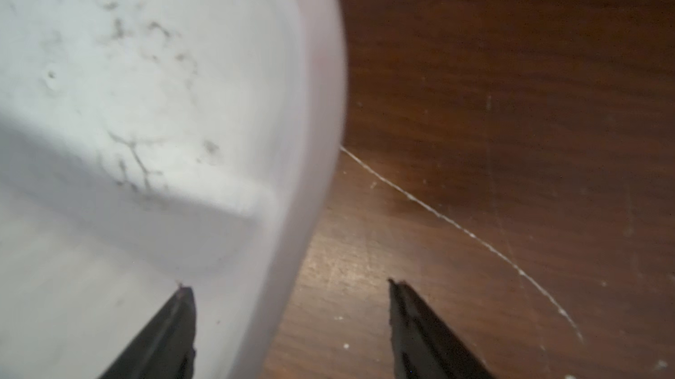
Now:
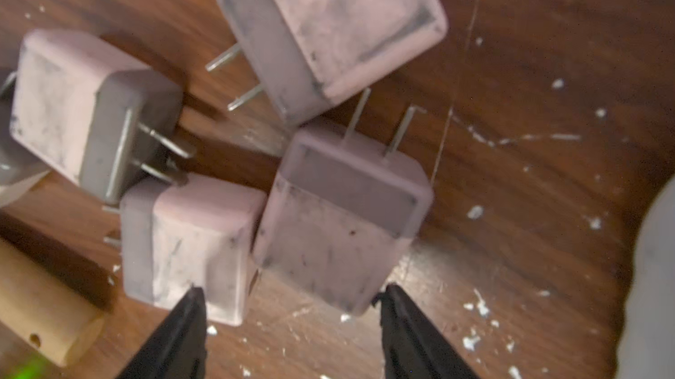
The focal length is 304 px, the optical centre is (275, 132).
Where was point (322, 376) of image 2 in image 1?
out of view
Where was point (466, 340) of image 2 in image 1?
out of view
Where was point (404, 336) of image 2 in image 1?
on the gripper
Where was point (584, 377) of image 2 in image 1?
out of view
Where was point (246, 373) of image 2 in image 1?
out of view
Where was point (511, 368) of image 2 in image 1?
out of view
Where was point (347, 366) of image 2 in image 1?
out of view
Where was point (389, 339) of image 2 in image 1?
on the gripper
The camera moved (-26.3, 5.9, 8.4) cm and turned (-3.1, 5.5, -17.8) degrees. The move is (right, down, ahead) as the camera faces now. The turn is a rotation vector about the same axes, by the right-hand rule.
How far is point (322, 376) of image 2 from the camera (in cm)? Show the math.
Match in image 1: out of view, so can't triangulate
Estimated depth ≈ 12.7 cm
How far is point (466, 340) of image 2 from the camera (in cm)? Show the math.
Match in image 1: out of view, so can't triangulate
Estimated depth ≈ 10.9 cm
